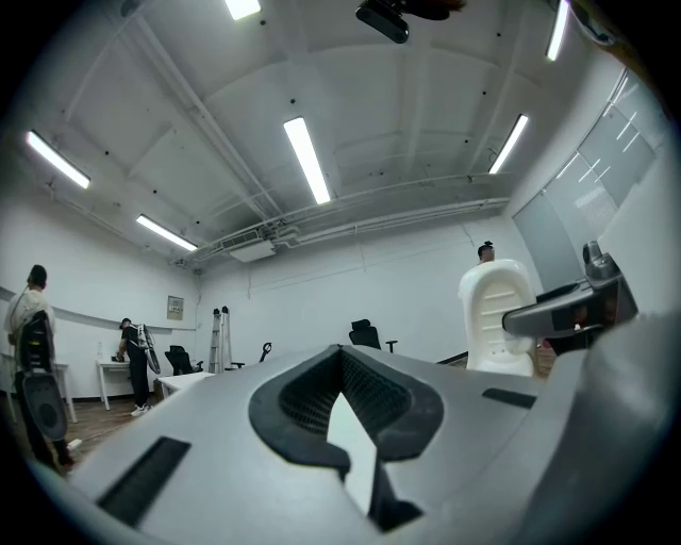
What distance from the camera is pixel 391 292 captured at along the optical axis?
9.405ft

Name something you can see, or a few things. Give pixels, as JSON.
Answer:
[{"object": "soap dish", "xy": [498, 319]}]

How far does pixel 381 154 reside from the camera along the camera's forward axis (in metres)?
2.475

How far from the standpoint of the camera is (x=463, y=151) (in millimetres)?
2437

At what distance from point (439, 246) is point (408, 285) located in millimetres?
1126

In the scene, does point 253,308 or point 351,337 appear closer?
point 351,337

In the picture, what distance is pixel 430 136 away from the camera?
2172 millimetres

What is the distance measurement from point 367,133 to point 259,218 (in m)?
2.545

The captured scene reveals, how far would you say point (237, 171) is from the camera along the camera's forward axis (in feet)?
6.623

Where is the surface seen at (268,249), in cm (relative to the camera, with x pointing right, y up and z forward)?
(-140.7, 39.0, 304.9)

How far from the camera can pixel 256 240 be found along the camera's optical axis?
276.2cm

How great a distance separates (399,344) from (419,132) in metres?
3.740

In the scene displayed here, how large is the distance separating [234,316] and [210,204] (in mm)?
2362

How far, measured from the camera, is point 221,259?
11.705 feet

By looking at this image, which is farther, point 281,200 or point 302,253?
point 302,253

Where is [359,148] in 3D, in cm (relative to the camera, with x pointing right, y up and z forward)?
(33.9, 201.9, 229.9)

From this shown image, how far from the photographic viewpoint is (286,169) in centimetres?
231.0
